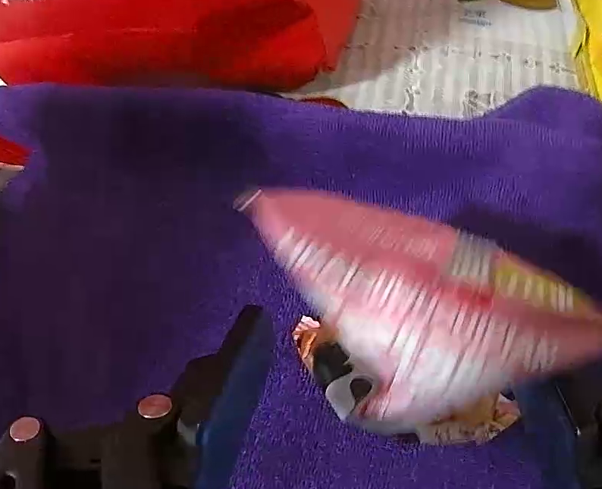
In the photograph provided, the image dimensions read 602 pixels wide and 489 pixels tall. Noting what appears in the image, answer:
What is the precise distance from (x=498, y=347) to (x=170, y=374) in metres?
0.122

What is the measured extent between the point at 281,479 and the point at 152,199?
118 mm

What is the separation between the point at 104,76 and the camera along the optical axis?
0.679ft

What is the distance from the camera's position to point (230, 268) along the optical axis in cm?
17.2

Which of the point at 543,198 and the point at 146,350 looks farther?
the point at 146,350

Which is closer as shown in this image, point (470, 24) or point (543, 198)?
point (543, 198)

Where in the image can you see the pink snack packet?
[439, 295]

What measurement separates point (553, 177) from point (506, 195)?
0.017m

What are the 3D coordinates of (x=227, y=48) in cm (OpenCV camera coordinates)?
(-3.2, -7.7, 17.6)

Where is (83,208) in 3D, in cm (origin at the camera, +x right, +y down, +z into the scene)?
(-10.1, -1.4, 19.7)

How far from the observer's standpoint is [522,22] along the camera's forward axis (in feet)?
0.648

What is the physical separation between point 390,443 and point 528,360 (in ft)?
0.242

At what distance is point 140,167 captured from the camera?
187mm

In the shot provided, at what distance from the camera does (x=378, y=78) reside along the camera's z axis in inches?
7.93

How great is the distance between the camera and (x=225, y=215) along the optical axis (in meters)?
0.177

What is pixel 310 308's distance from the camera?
0.160 metres

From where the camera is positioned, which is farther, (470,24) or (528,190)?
(470,24)

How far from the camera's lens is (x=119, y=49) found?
0.613ft
